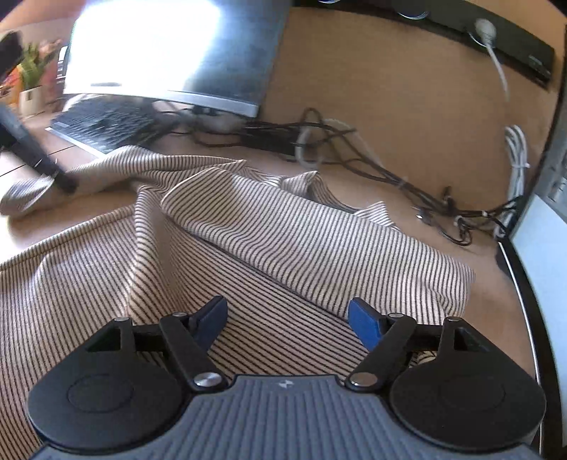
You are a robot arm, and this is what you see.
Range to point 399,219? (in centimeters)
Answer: About 33.2 cm.
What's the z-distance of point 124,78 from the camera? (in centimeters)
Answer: Roughly 34.4 cm.
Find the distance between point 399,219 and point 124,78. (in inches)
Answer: Around 20.4 in, point to point.
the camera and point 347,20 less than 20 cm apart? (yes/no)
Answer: No.
